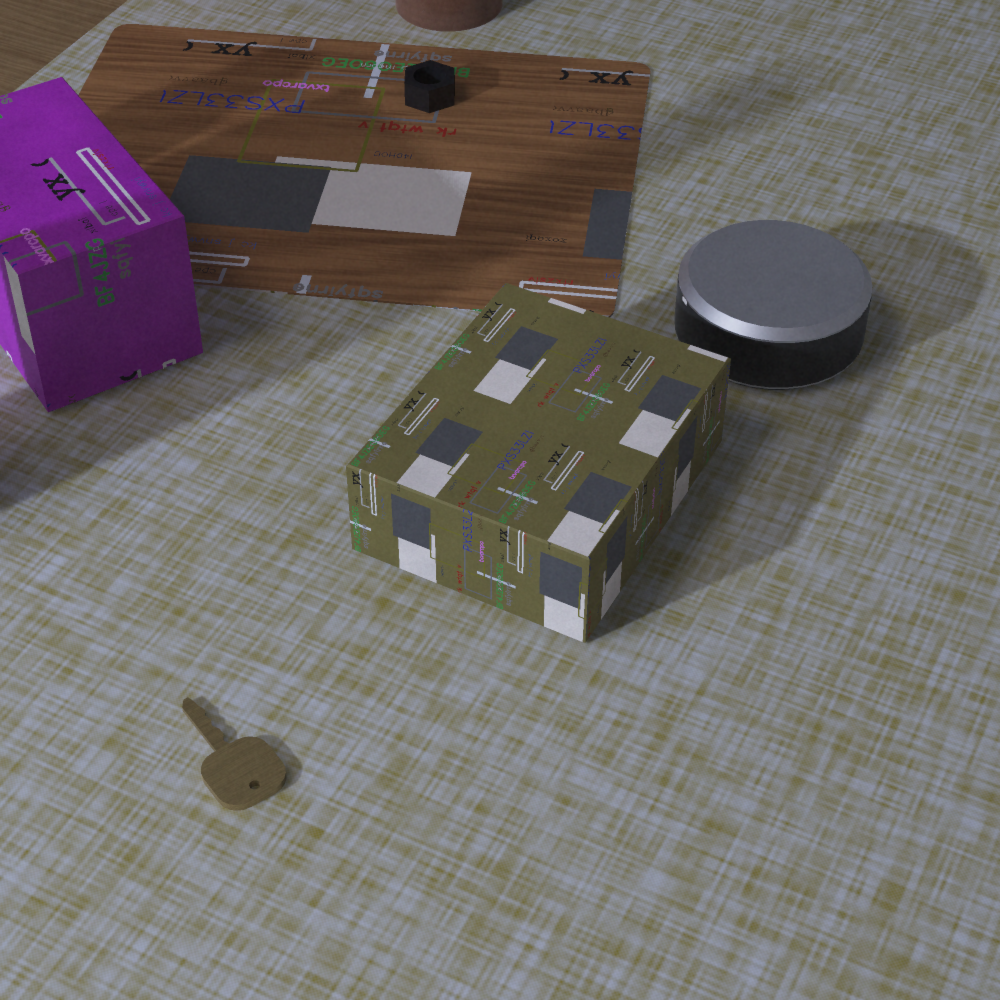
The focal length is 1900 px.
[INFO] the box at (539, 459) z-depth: 0.732 m
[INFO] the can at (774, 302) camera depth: 0.821 m
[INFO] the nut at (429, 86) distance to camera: 0.978 m
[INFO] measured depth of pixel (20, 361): 0.827 m
